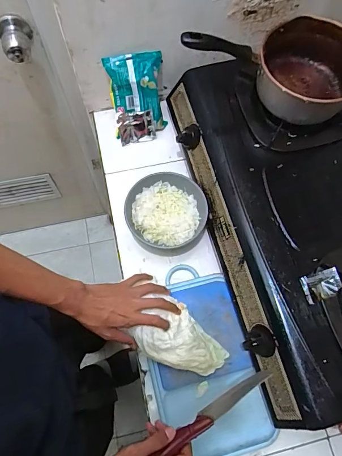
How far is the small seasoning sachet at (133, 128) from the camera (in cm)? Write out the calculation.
Edge pixels: (117, 130), (154, 122)
Real span ≈ 8.5 cm
Span in the image = √((154 - 117)² + (130 - 122)²) = 38 px
Focal length ≈ 340 px
Distance = focal length × real span / span in the image = 340 × 8.5 / 38 = 76.1 cm
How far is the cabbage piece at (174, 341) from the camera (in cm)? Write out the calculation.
Edge pixels: (144, 311), (224, 363)
Real span ≈ 16.5 cm
Span in the image = √((224 - 144)² + (363 - 311)²) = 95 px
Distance = focal length × real span / span in the image = 340 × 16.5 / 95 = 59.1 cm
